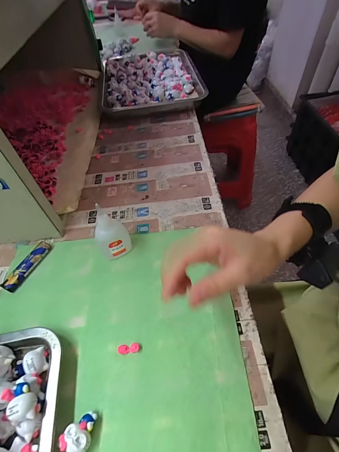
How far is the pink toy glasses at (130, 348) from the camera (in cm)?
27.5
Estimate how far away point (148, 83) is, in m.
0.64
